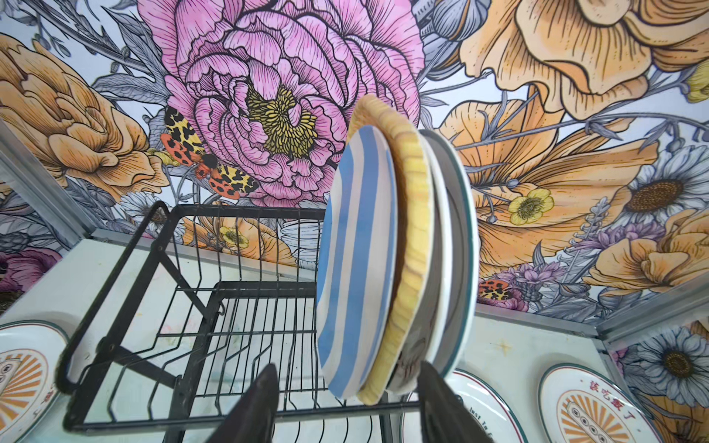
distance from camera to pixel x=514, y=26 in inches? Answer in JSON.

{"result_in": 9.4}

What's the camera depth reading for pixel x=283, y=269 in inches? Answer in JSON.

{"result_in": 22.3}

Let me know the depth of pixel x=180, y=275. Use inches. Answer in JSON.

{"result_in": 11.9}

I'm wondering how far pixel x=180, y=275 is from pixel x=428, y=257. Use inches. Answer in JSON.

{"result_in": 12.4}

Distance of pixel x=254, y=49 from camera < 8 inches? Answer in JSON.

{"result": false}

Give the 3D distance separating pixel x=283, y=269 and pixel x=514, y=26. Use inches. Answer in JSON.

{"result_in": 20.5}

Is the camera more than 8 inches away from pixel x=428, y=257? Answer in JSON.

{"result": false}

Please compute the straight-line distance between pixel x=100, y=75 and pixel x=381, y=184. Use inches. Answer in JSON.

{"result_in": 17.0}

